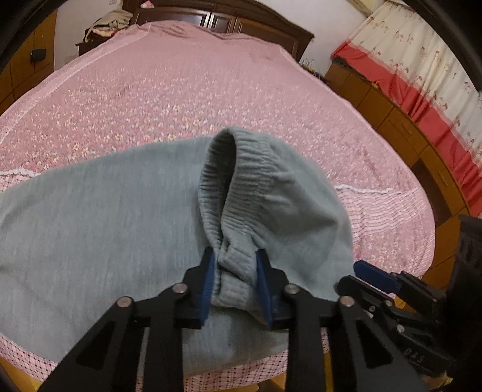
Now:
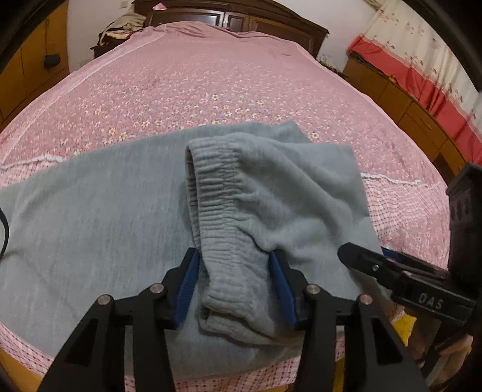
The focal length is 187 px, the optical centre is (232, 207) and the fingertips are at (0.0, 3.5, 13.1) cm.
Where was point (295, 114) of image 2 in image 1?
[257, 124]
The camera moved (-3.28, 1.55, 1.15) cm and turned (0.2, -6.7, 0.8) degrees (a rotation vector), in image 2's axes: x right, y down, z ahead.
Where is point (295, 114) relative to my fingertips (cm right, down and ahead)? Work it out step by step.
Match in image 1: (257, 124)
Lens distortion: too large to triangulate
Depth by eye: about 27.5 cm
Right of the camera: about 10.7 cm
Down from the camera: about -15.7 cm
Offset = (right, down, depth) - fingertips = (10.7, -15.7, 27.5) - (0.0, 3.5, 13.1) = (10.7, -19.2, 14.4) cm
Between the fingers? no
